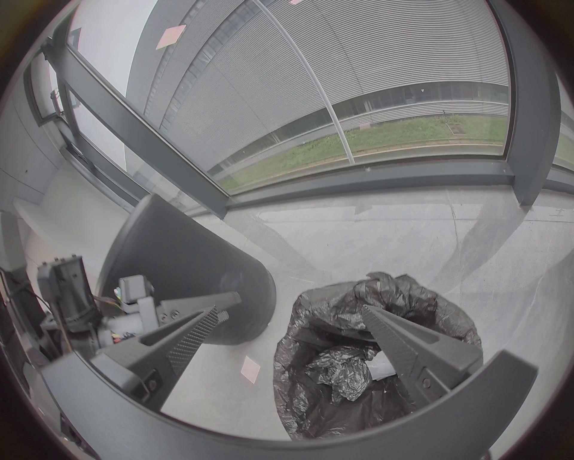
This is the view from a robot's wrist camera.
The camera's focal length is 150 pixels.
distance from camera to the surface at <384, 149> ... 16.2 inches
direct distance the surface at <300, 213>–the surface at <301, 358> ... 18.8 inches
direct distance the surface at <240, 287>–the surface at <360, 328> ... 11.0 inches
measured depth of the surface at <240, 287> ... 13.7 inches
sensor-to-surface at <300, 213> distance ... 23.0 inches
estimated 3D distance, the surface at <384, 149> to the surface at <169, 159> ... 39.6 inches
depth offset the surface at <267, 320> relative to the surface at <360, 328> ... 10.7 inches
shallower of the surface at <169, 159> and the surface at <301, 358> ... the surface at <301, 358>
